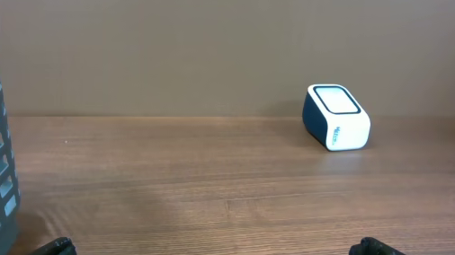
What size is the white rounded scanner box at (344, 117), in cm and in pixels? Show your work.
Real span ≈ 11.7 cm
Edges: (302, 117), (368, 117)
Span in the image = 368 − 302 = 66 px
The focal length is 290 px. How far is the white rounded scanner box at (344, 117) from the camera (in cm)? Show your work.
Depth = focal length × real span ÷ span in the image = 290 × 11.7 ÷ 66 = 51.4 cm
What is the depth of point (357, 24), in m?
0.58
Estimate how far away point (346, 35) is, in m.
0.58
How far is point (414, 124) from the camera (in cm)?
65.8
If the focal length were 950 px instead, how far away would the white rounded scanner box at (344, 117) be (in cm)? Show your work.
Depth = focal length × real span ÷ span in the image = 950 × 11.7 ÷ 66 = 168.4 cm
